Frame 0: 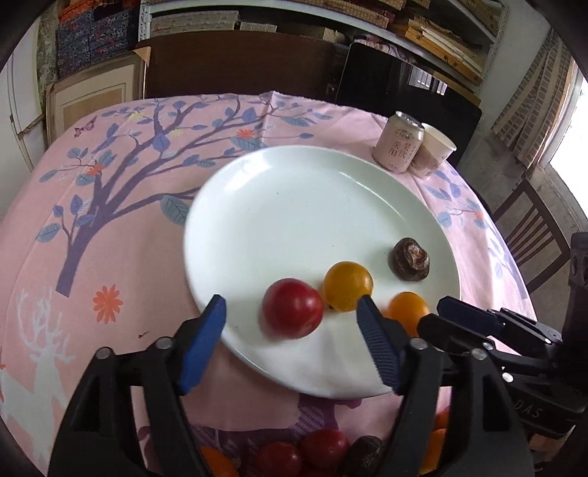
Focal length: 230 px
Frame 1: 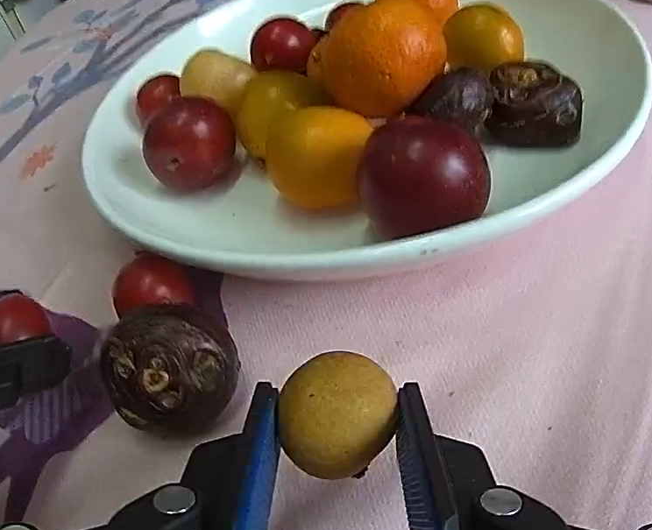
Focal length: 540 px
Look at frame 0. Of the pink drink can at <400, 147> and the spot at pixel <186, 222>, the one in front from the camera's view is the spot at pixel <186, 222>.
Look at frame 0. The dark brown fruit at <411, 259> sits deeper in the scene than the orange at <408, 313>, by 0.047 meters.
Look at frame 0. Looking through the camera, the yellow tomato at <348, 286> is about 0.147 meters away.
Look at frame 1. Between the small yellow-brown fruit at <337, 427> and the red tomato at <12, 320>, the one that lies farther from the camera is the red tomato.
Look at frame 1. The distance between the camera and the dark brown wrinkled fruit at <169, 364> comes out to 0.147 meters.
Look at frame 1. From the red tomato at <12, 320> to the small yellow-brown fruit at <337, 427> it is 0.123 meters.
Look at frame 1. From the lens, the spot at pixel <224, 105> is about 0.224 meters away.
